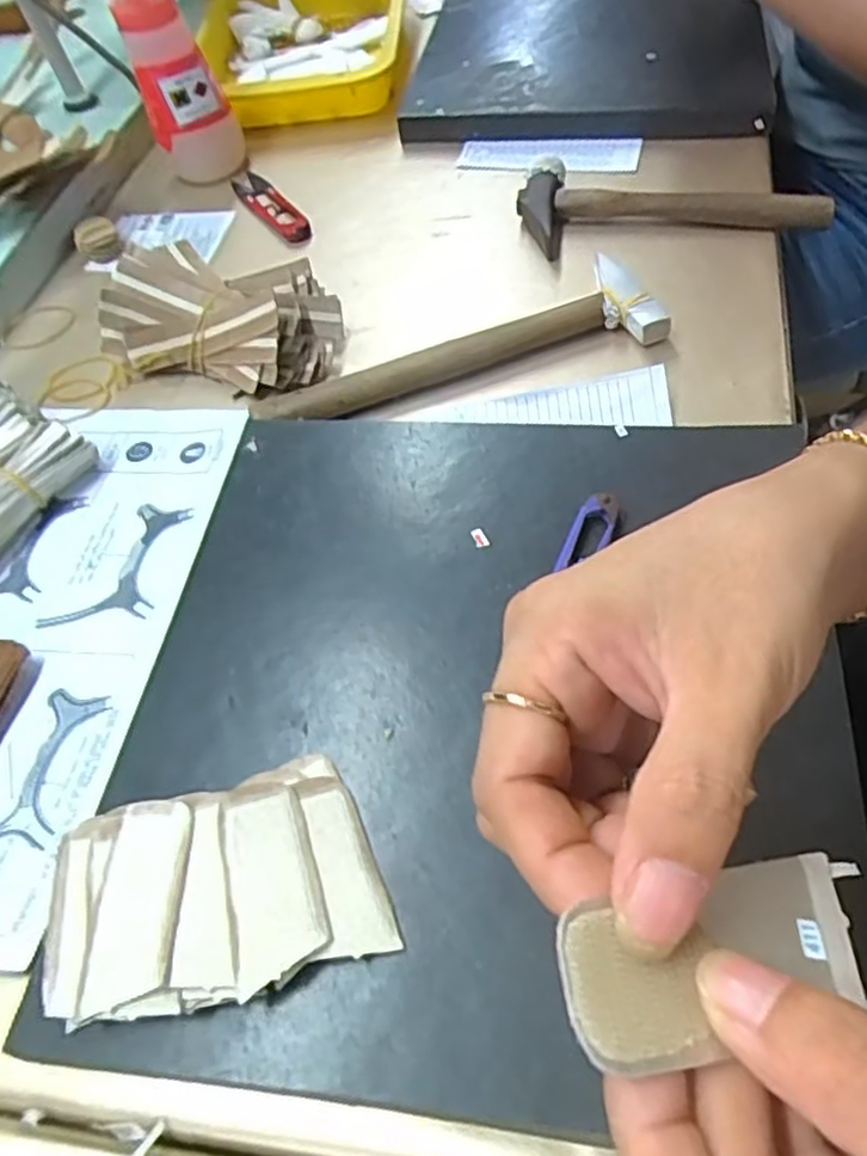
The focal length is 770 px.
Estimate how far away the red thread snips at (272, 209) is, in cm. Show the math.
Opposite edges: (237, 176), (308, 242)
Actual size ≈ 7.5 cm
Size in the image = sqrt((308 - 237)^2 + (242 - 176)^2) = 97 px
Distance = focal length * actual size / size in the image = 770 * 7.5 / 97 = 59.5 cm
